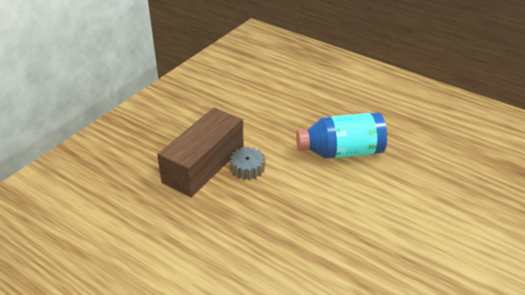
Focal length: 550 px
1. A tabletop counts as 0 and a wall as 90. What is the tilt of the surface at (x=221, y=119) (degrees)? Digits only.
0
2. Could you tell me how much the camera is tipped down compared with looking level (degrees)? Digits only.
40
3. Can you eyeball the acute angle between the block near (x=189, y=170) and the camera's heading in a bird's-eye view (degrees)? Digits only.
32
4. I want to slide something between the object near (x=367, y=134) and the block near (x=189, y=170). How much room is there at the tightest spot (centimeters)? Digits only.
8
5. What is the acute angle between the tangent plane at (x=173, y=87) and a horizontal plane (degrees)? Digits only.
0
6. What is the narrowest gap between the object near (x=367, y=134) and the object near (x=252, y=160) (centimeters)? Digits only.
5
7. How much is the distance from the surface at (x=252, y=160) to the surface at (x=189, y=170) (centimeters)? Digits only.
10
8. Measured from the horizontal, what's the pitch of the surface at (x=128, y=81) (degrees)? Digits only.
90
